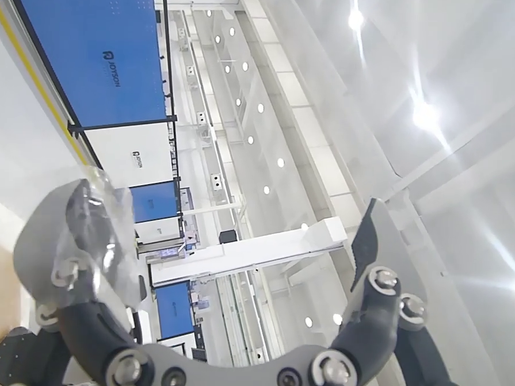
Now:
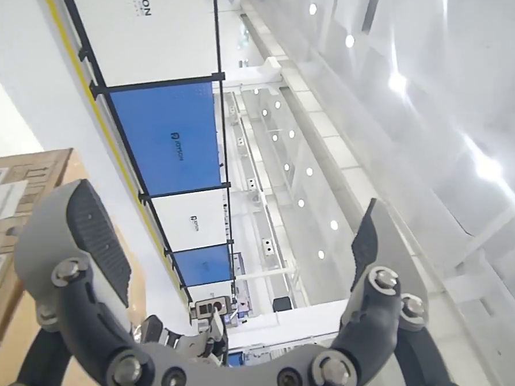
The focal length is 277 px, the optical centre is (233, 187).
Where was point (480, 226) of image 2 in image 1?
[411, 170]
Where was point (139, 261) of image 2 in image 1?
hidden
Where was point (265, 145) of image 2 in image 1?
[217, 77]
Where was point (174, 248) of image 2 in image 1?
[115, 185]
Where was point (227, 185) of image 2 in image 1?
[172, 118]
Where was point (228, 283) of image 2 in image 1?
[175, 219]
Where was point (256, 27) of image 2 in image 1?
out of view
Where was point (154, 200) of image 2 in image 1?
[88, 132]
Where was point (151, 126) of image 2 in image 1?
[77, 42]
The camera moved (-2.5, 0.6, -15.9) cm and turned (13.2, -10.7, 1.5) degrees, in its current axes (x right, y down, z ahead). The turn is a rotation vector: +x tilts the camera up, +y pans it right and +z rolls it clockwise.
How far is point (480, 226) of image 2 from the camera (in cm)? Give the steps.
In image 1: (411, 170)
Lens distortion: too large to triangulate
Depth by eye ≈ 401.3 cm
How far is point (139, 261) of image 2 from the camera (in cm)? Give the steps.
In image 1: hidden, so can't triangulate
Depth by eye ≈ 314.4 cm
